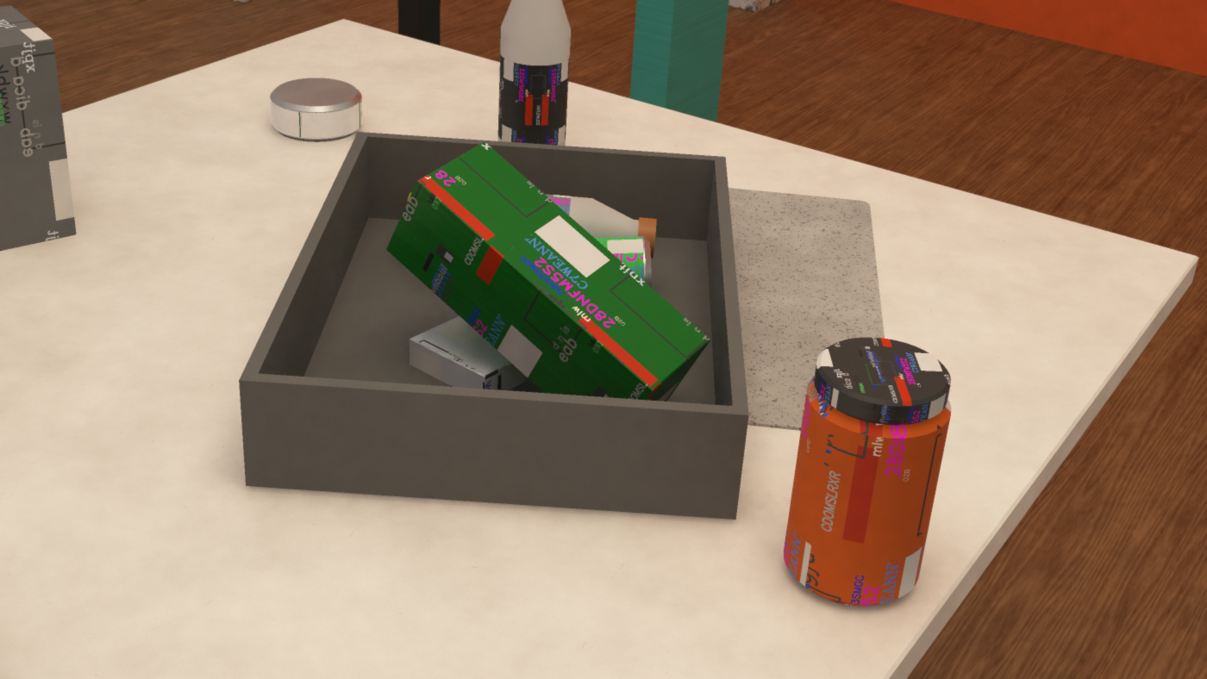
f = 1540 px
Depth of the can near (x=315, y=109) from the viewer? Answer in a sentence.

The distance from the camera to the can near (x=315, y=109) is 141.3 cm.

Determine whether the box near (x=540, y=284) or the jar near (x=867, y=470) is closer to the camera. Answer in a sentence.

Of the two, the box near (x=540, y=284) and the jar near (x=867, y=470), the one nearest the camera is the jar.

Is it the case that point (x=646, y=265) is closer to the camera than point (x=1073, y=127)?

Yes

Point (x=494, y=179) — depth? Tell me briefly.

The camera is separated from point (x=494, y=179) by 100.8 cm.

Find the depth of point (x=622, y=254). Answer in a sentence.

The estimated depth of point (x=622, y=254) from the camera is 106.2 cm.

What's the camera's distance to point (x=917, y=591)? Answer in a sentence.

From where the picture was taken, point (x=917, y=591) is about 89.2 cm away.

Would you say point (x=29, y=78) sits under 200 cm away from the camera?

Yes

